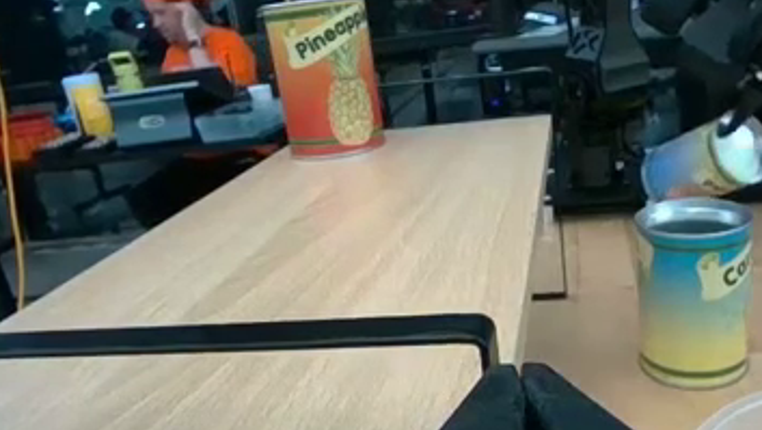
The width across the can seen at (694,230) works out to 6.1 cm.
Looking through the camera, the can seen at (694,230) is about 40.0 cm away.
Measured along its longest side, the can seen at (694,230) is about 11.4 cm.
